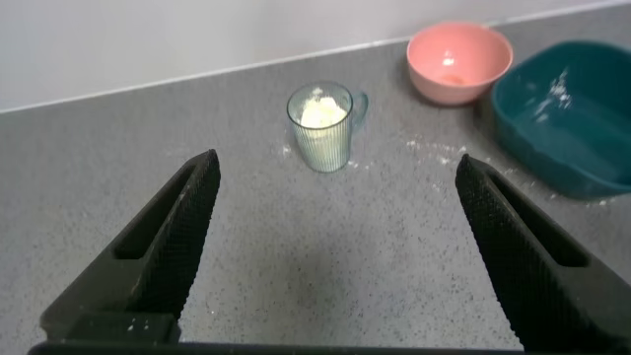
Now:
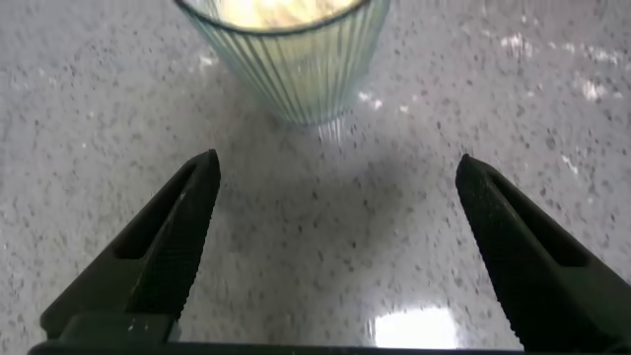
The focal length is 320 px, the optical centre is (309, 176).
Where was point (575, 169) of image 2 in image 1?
[439, 189]
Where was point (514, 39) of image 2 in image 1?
[412, 142]
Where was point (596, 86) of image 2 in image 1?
[446, 159]
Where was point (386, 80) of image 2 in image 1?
[360, 157]
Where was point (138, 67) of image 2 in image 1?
[257, 152]
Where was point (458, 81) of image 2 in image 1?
[390, 157]
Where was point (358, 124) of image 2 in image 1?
[348, 173]
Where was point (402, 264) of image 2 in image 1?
[365, 226]
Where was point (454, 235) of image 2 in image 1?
[387, 214]
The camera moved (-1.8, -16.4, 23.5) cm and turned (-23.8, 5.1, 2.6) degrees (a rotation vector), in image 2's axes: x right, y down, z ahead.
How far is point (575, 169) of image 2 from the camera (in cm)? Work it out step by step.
Match in image 1: (439, 189)
Lens distortion: small
Corrected for the turn = (439, 189) rotated by (23.8, -5.1, -2.6) degrees = (412, 46)
Parallax in x = 412 - 575 = -163 px
Pixels from centre = 412 - 309 = 103 px
Depth = (focal length × move right - pixels from centre × move ahead) / parallax = (320 × (-1.8) - 103 × 23.5) / (-163) = (-576 - 2420.5) / (-163) = -2996.5 / (-163) = 18.4 cm
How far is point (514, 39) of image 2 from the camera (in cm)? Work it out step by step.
Match in image 1: (412, 142)
Lens distortion: small
Corrected for the turn = (412, 142) rotated by (23.8, -5.1, -2.6) degrees = (389, -10)
Parallax in x = 389 - 514 = -125 px
Pixels from centre = 389 - 309 = 80 px
Depth = (focal length × move right - pixels from centre × move ahead) / parallax = (320 × (-1.8) - 80 × 23.5) / (-125) = (-576 - 1880) / (-125) = -2456 / (-125) = 19.6 cm
